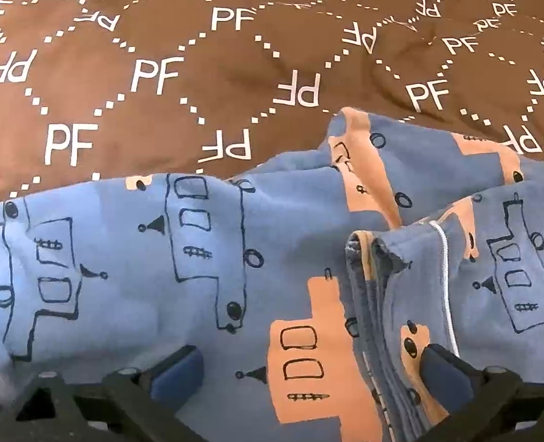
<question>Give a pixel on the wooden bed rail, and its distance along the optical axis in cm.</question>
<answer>Not visible</answer>
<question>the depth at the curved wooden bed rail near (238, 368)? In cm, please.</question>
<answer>Not in view</answer>
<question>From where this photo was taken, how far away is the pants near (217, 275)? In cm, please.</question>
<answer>16.2 cm</answer>
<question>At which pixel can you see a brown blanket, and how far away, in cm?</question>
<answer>(217, 44), 22.8 cm</answer>
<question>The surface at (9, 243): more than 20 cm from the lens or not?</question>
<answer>Nope</answer>
